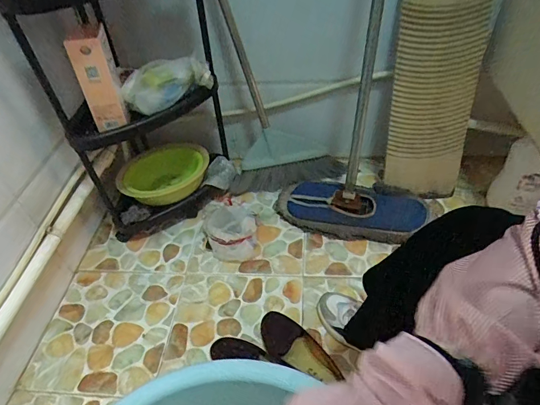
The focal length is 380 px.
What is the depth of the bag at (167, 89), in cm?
86.2
